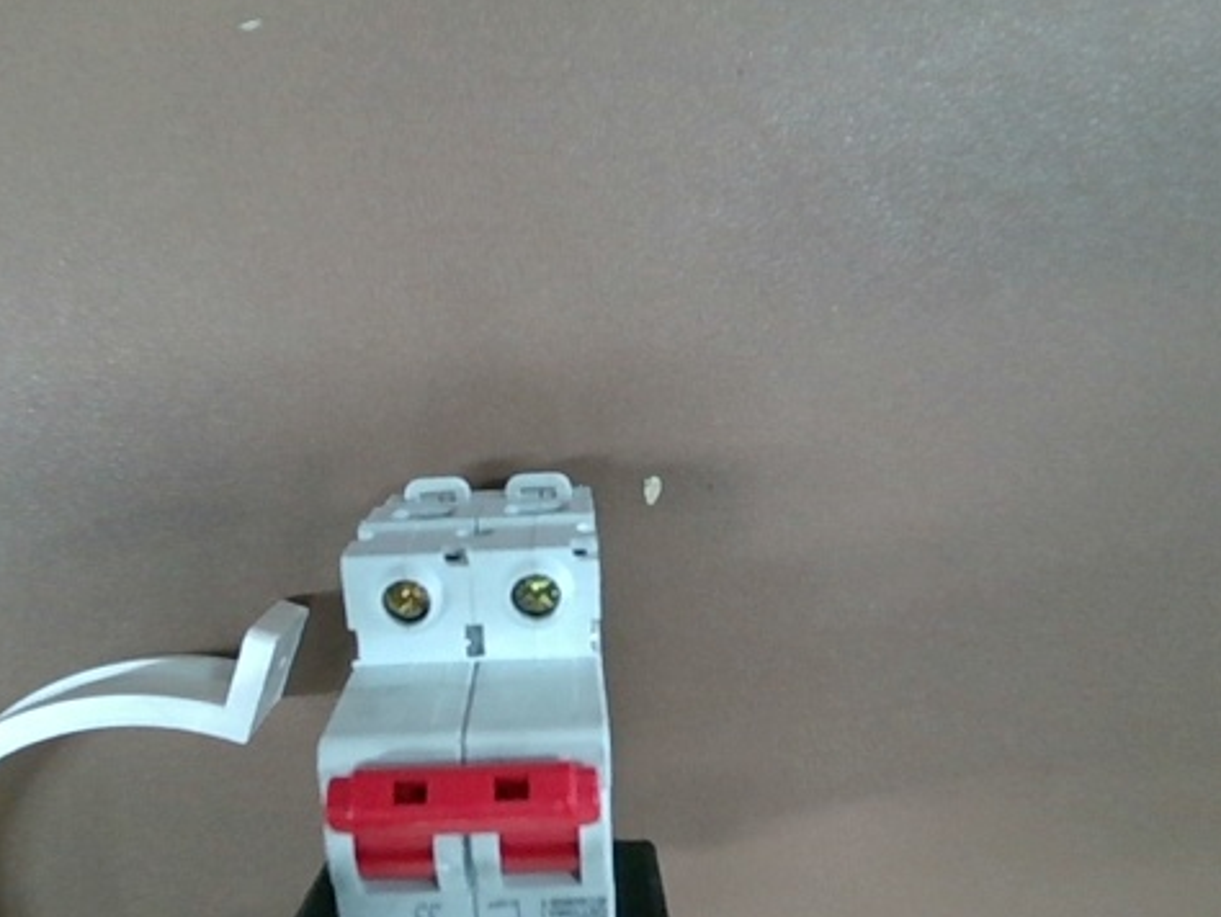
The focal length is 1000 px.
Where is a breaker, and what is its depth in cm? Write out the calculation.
Location: (462, 756)
Edge pixels: (318, 760), (609, 750)
Apparent size = √((609 − 318)² + (760 − 750)²) = 291 px
True size ≈ 3.6 cm
Depth = focal length × true size ÷ apparent size = 1000 × 3.6 ÷ 291 = 12.4 cm
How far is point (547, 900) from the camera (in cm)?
12.4
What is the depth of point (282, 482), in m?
0.186
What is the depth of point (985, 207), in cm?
16.9
